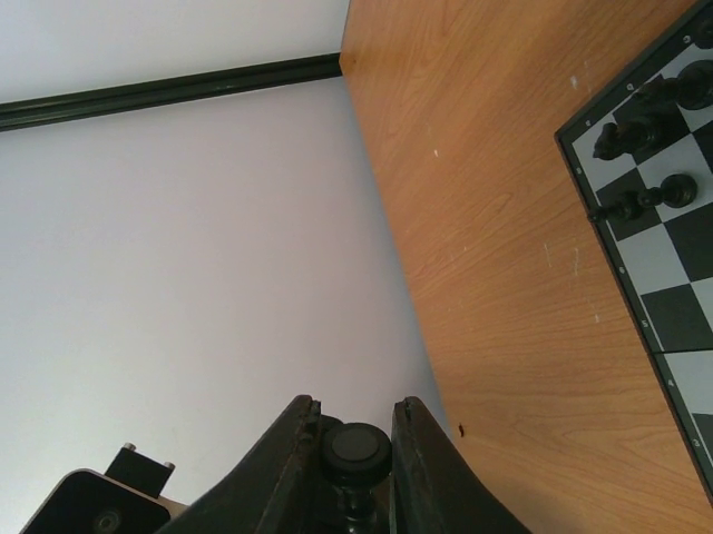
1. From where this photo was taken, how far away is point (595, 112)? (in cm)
23.8 cm.
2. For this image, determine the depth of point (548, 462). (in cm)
40.0 cm.
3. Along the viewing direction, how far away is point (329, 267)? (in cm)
70.8 cm.
